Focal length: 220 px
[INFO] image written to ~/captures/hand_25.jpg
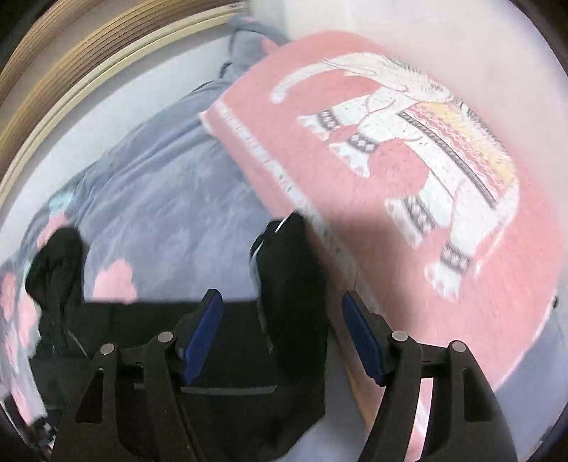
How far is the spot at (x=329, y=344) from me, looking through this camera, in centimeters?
22.8 cm.
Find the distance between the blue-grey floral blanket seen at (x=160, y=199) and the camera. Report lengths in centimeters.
37.2 cm.
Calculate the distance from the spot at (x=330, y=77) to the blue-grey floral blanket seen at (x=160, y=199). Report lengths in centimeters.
36.3 cm.
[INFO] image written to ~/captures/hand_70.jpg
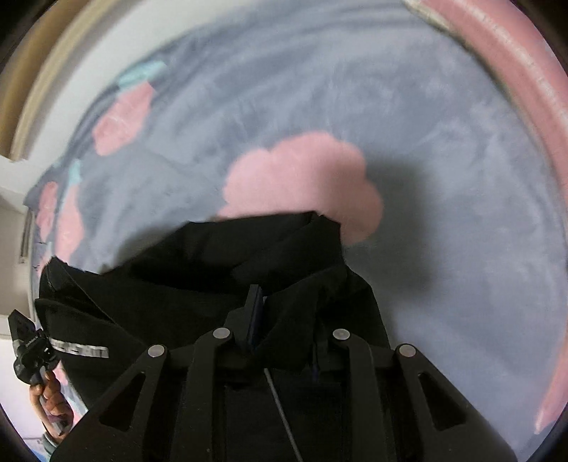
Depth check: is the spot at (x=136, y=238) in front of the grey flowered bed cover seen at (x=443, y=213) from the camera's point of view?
No.
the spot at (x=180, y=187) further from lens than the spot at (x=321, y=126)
Yes.
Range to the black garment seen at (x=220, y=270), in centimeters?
18.4 cm.
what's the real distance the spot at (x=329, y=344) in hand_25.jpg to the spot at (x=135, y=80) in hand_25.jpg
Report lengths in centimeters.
71.1 cm.
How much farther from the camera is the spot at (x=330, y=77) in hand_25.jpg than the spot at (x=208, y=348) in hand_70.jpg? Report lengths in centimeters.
16.0 cm.
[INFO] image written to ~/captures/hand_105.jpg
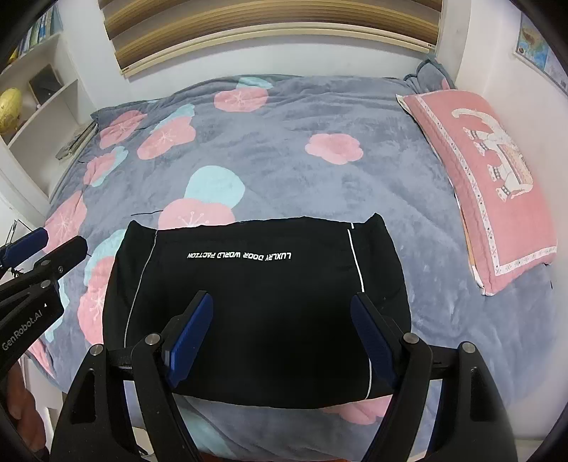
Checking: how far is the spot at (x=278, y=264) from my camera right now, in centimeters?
31.0 cm.
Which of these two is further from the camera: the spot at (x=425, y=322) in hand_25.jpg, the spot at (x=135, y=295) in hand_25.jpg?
The spot at (x=135, y=295) in hand_25.jpg.
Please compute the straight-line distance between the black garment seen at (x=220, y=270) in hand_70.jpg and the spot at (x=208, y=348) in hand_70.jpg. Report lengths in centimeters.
11.9 cm.
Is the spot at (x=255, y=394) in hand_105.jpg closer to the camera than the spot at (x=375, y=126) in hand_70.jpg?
No.
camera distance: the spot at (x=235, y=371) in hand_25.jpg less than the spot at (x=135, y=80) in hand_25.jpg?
Yes.
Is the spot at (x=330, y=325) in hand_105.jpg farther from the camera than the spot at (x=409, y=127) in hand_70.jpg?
Yes.
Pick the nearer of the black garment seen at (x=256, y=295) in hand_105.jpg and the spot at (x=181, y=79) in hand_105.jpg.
The black garment seen at (x=256, y=295) in hand_105.jpg.
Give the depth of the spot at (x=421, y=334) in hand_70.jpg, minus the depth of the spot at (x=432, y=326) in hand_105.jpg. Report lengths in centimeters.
-16.7 cm.
